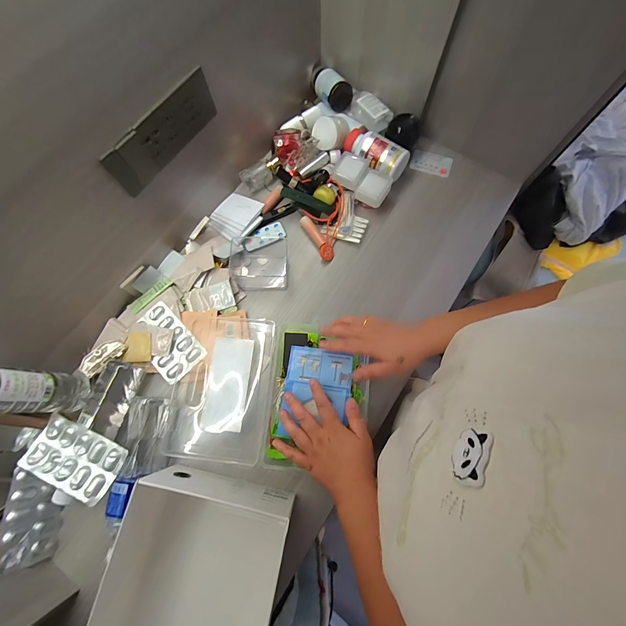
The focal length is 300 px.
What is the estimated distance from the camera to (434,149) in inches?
26.45

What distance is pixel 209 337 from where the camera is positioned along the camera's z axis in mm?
538

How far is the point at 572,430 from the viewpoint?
18.3cm

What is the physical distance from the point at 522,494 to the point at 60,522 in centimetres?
63.6

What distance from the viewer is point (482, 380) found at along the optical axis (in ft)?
0.811

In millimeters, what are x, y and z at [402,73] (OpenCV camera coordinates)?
(179, -479, 604)

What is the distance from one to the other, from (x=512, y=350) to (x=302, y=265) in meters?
0.421

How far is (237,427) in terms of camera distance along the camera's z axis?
0.484m

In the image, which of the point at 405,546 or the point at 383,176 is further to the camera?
the point at 383,176

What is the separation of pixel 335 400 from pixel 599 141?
933 millimetres

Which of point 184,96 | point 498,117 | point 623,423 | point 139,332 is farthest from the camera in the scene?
point 498,117

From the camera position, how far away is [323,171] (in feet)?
1.991

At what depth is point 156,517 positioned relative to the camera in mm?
541

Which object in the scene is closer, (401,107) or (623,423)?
(623,423)

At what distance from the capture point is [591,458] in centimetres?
17.1

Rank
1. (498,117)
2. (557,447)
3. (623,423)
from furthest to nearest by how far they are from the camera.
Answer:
(498,117), (557,447), (623,423)

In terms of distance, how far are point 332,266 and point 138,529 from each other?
0.582 m

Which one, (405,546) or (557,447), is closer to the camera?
(557,447)

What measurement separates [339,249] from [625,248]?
0.844 meters

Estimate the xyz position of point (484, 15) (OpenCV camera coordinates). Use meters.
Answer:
(0.255, -0.441, 0.449)

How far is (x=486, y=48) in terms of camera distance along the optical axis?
0.505m

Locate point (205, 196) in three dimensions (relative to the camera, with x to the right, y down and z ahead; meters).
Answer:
(-0.216, -0.234, 0.606)

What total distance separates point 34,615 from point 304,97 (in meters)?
0.996
